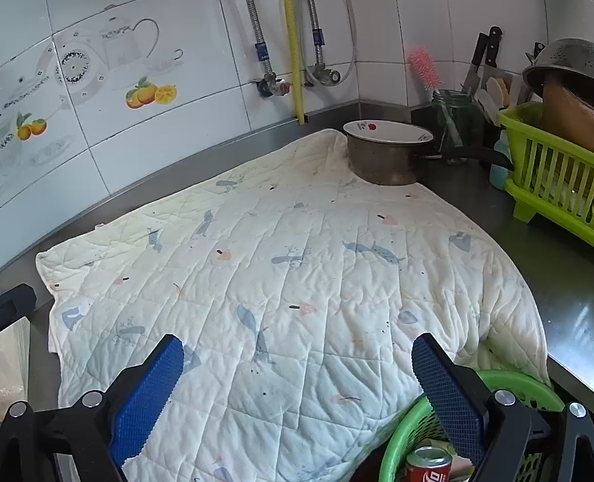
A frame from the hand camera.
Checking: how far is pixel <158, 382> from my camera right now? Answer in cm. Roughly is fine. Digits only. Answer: 9
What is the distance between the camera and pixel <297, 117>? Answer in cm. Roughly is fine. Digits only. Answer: 66
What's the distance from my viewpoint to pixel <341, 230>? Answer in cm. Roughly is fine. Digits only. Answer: 47
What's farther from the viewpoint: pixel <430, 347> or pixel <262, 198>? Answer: pixel <262, 198>
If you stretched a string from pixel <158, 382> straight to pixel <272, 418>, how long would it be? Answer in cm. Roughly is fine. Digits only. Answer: 21
